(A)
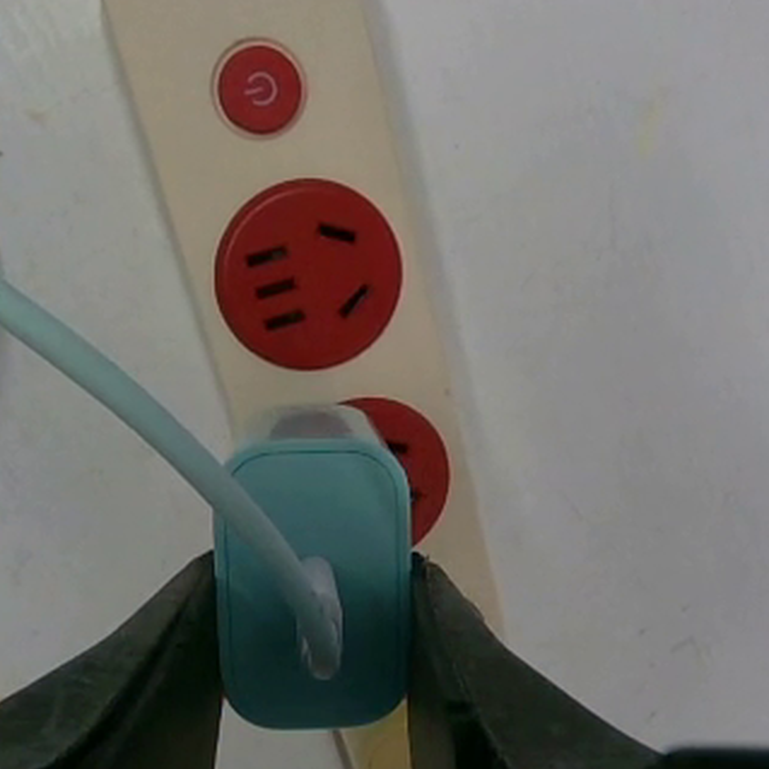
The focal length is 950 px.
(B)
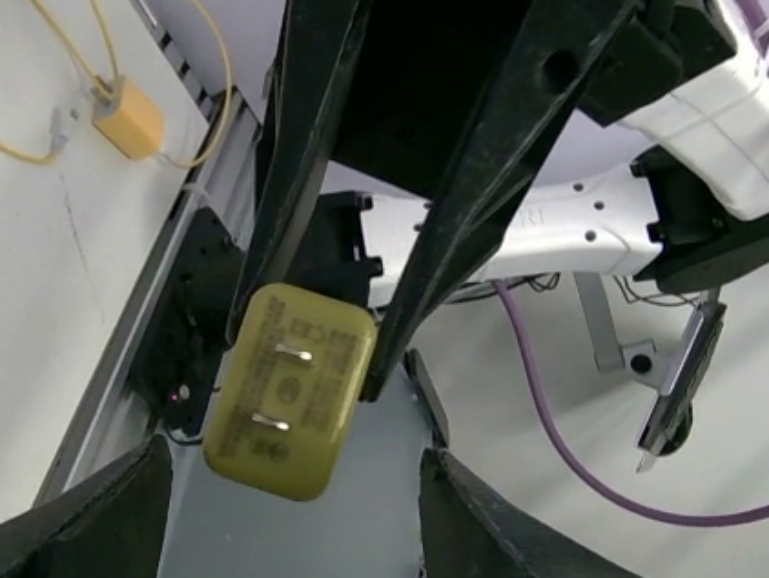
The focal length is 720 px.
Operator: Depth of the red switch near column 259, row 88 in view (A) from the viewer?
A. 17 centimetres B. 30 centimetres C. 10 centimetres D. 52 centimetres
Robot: A
